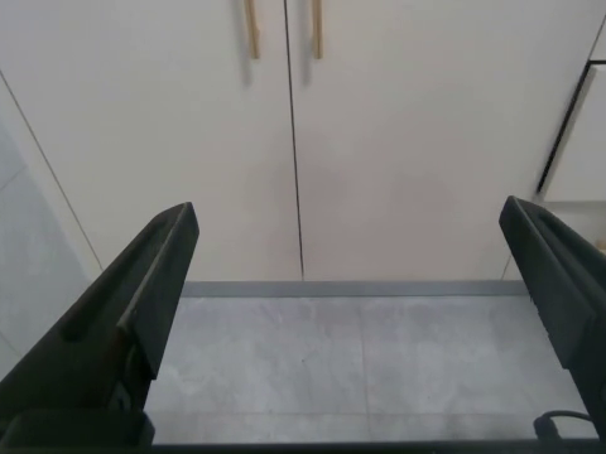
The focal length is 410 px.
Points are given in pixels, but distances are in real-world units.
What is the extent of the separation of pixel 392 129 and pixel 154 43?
1.171ft

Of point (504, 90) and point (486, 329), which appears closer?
point (504, 90)

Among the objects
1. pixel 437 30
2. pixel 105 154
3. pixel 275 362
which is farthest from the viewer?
pixel 275 362

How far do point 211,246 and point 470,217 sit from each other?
19.38 inches

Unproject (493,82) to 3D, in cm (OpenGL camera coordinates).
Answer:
(27.4, 20.8, -57.1)

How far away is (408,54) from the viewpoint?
0.55m

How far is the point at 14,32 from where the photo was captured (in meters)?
0.54

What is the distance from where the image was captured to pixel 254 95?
597 millimetres

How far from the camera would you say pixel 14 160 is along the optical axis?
0.65 meters

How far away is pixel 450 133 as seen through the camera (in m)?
0.63

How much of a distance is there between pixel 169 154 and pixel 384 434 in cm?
62.3

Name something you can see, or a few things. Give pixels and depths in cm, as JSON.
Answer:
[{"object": "cabinet doors", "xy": [302, 126], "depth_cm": 63.0}]

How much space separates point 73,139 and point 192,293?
1.450ft

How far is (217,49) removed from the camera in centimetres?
55.5

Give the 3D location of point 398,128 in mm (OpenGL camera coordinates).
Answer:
(149, 154, -625)

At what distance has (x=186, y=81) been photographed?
58.4 cm

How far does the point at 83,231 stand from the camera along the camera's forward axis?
772 millimetres

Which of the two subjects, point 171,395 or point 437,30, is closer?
point 437,30
